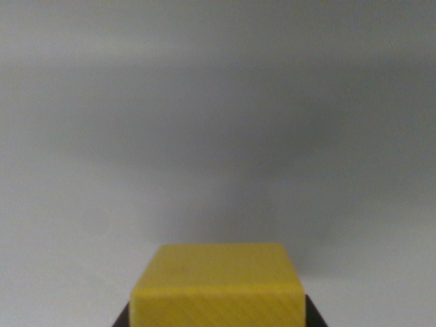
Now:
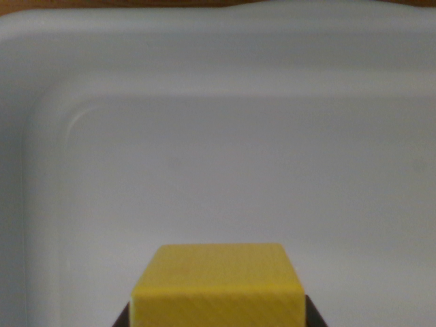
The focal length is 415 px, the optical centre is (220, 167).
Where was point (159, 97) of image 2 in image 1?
[56, 66]
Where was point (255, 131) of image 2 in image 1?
[290, 149]
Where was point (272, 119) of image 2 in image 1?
[332, 121]
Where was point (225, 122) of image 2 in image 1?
[218, 127]
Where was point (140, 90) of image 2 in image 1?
[11, 51]
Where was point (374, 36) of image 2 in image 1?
out of view
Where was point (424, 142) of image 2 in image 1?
out of view
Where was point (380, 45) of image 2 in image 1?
out of view
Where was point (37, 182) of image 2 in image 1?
out of view
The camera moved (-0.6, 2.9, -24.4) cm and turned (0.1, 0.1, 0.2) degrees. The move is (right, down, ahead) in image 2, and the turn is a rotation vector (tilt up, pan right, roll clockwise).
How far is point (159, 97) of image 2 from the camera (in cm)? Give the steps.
Match in image 1: (56, 66)
Lens distortion: small
Corrected for the turn = (56, 66) rotated by (-0.1, -0.1, -0.2) degrees = (55, 67)
Shift in x = 55 - 159 = -104 px
Pixels from centre = 55 - 220 = -165 px
Depth = (focal length · move right - pixels from centre · move ahead) / shift = (415 · (-0.6) - (-165) · (-24.4)) / (-104) = (-249 - 4026) / (-104) = -4275 / (-104) = 41.1 cm
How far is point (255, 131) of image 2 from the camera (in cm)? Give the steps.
Match in image 1: (290, 149)
Lens distortion: small
Corrected for the turn = (290, 149) rotated by (-0.1, -0.1, -0.2) degrees = (289, 149)
Shift in x = 289 - 255 = 34 px
Pixels from centre = 289 - 220 = 69 px
Depth = (focal length · move right - pixels from centre · move ahead) / shift = (415 · (-0.6) - 69 · (-24.4)) / 34 = (-249 - (-1683.6)) / 34 = 1434.6 / 34 = 42.2 cm
